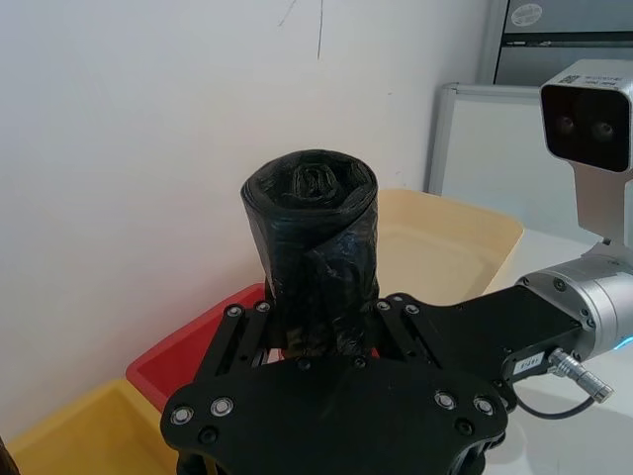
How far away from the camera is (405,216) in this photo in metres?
0.717

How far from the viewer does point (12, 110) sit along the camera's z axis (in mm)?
291

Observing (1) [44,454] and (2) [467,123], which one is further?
(2) [467,123]

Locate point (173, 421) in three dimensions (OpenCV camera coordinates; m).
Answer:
(-0.036, 0.045, 0.098)

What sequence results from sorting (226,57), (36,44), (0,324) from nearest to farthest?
(36,44), (0,324), (226,57)

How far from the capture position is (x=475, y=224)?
0.644 meters

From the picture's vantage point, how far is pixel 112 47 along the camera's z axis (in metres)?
0.330

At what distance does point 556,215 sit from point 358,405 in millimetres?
841

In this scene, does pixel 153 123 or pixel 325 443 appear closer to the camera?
pixel 325 443

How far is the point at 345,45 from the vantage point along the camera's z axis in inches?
22.24

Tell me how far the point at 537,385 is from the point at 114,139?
498 millimetres

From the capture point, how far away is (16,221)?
12.35 inches

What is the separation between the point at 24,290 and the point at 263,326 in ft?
0.982

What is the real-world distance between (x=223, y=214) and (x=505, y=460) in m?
0.390

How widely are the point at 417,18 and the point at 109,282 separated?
26.14 inches

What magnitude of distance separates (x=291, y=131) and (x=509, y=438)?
0.434 m

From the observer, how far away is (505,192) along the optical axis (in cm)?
83.7

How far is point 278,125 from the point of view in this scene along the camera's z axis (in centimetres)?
50.9

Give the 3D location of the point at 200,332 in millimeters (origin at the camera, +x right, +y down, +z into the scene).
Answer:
(-123, 95, 411)

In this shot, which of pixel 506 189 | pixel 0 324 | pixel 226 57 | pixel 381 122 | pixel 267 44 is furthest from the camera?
pixel 506 189

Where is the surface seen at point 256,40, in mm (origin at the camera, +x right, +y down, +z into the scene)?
(-69, -230, 441)

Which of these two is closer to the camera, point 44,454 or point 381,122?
point 44,454

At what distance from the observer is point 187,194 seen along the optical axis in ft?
1.417
